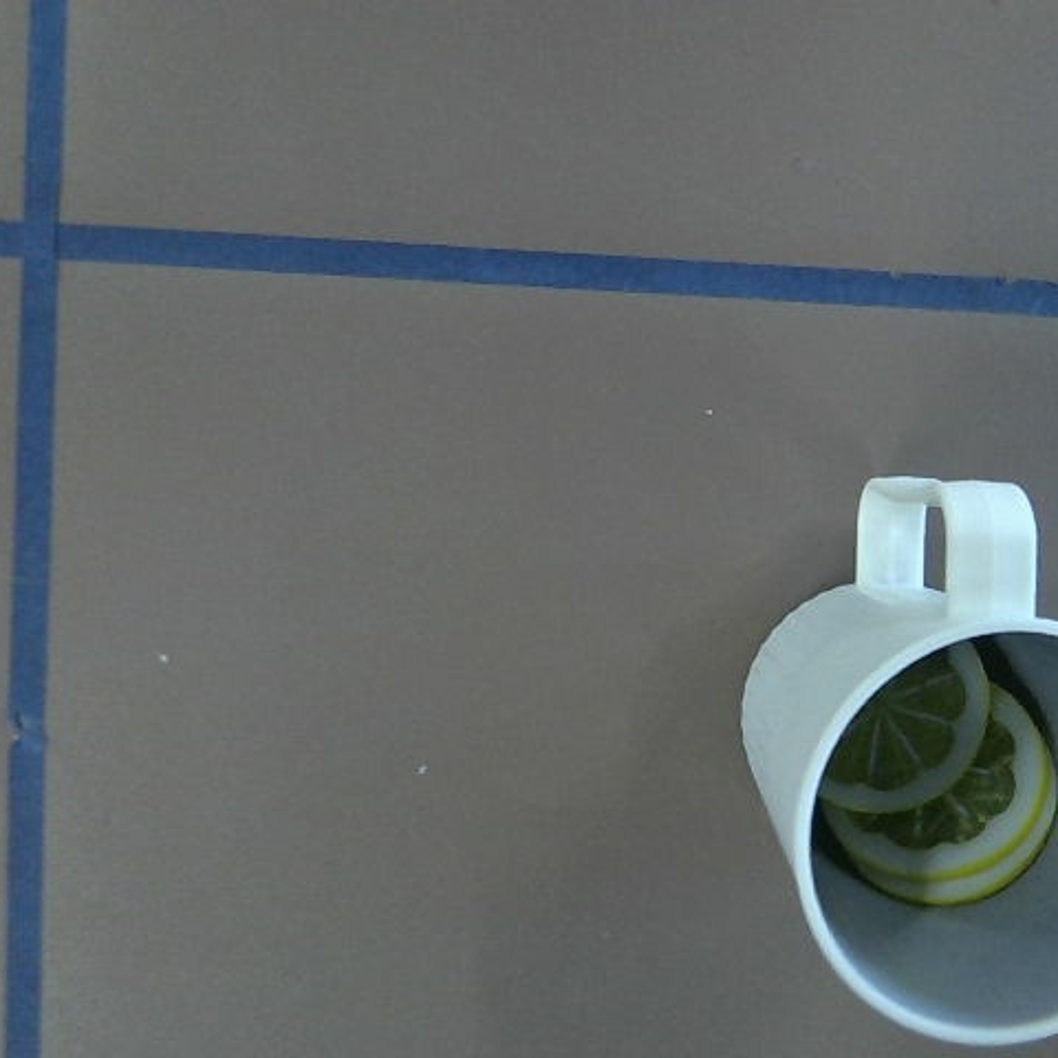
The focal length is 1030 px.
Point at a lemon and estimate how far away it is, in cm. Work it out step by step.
Position in the image: (909, 748)
Edges: (844, 808), (982, 671)
Span in the image = √((982 − 844)² + (808 − 671)²) = 194 px
Physical span ≈ 5.0 cm
Distance from the camera = focal length × physical span / span in the image = 1030 × 5.0 / 194 = 26.5 cm
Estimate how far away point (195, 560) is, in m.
0.283
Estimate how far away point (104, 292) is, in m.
0.277
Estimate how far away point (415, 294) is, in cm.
28.1
